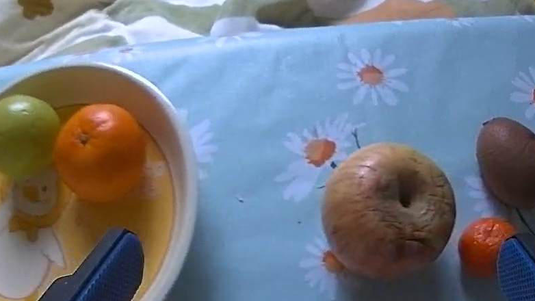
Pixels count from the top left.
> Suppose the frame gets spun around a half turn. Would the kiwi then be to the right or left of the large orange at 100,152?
left
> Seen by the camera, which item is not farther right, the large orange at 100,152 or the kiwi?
the large orange
